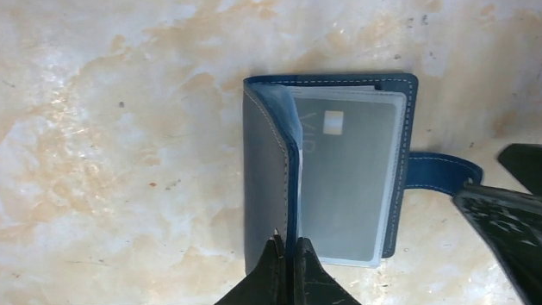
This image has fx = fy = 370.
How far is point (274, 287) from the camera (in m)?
0.09
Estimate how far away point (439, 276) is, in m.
0.25
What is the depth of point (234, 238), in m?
0.21
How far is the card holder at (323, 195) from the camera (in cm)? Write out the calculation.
Real size ≈ 10.1 cm
Edge pixels: (361, 74), (364, 265)
Size in pixels = √((364 − 361)² + (265 − 74)²) = 191 px
Distance from the camera = focal length × real size ÷ size in pixels = 370 × 10.1 ÷ 191 = 19.6 cm
